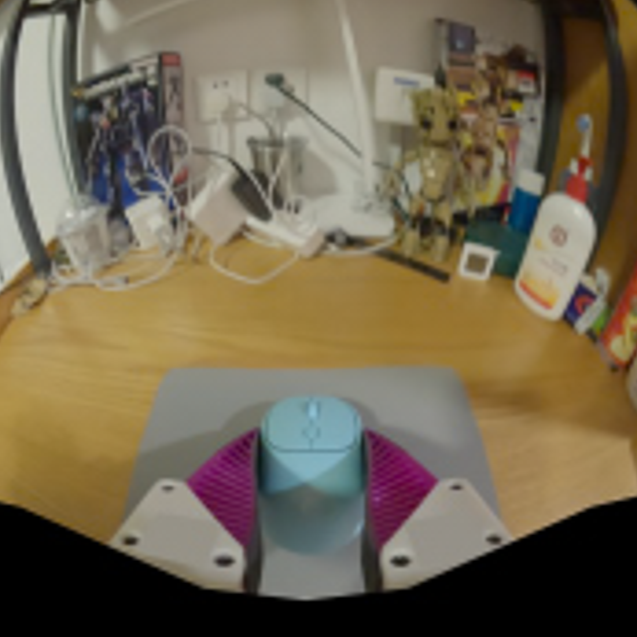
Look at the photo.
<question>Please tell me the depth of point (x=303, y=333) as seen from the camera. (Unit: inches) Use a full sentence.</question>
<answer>The distance from the camera to point (x=303, y=333) is 12 in.</answer>
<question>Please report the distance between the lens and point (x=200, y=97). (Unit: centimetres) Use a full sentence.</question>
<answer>In this image, the depth of point (x=200, y=97) is roughly 41 cm.</answer>
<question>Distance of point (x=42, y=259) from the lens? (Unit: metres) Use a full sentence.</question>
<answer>Along the camera's viewing axis, point (x=42, y=259) is 0.37 m out.</answer>
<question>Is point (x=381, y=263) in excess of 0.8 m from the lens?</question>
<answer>no</answer>
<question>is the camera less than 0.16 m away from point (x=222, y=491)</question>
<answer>yes</answer>
